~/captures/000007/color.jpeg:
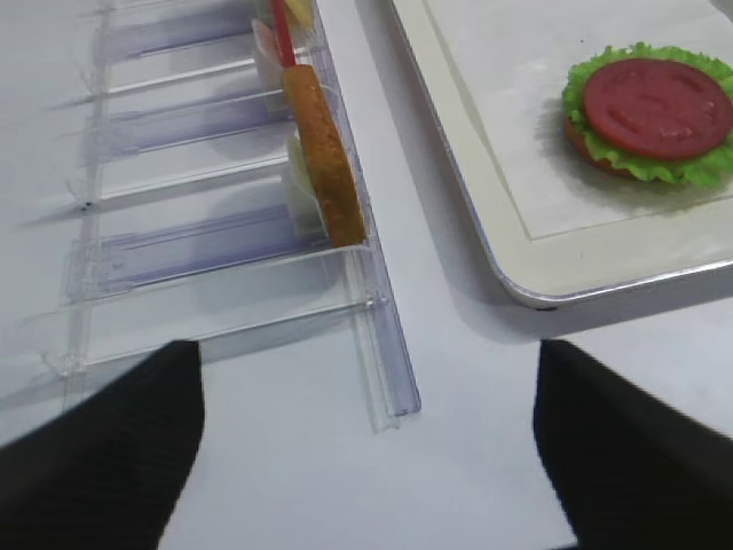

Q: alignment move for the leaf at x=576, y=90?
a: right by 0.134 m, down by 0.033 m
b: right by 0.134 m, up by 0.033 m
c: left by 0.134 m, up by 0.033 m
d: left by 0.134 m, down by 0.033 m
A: b
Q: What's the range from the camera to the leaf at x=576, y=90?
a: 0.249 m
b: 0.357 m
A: b
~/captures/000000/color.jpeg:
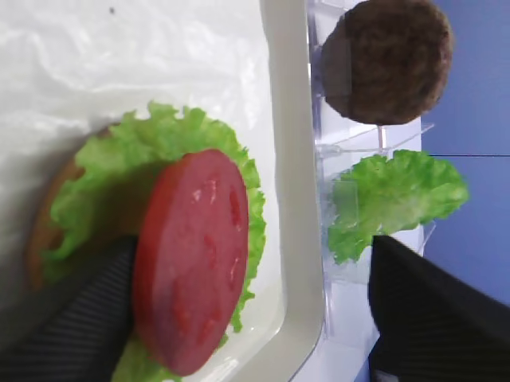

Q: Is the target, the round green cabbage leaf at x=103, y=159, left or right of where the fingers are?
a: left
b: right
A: a
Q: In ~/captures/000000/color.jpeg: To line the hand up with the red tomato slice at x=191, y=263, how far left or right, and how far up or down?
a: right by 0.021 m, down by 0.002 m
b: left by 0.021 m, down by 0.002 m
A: b
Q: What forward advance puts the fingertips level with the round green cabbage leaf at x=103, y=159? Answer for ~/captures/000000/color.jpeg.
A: 0.018 m.
